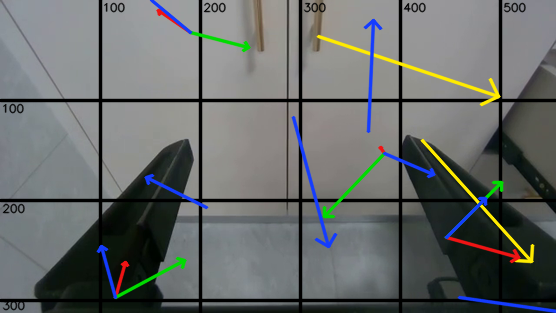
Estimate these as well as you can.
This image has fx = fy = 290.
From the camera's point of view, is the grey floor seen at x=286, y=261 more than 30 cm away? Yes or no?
yes

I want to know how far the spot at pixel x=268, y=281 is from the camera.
about 68.3 cm

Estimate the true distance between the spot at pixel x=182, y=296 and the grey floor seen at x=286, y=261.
about 25.9 cm

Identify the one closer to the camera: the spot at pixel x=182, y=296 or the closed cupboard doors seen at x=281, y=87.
the closed cupboard doors seen at x=281, y=87

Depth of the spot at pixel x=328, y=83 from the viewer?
about 44.8 cm

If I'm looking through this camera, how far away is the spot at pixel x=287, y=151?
about 54.7 cm

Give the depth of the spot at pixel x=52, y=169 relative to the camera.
about 49.2 cm

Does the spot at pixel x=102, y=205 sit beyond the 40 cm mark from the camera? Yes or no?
yes

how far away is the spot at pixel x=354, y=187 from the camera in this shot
about 62.2 cm

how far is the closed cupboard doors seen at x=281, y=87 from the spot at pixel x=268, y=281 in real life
about 47.2 cm

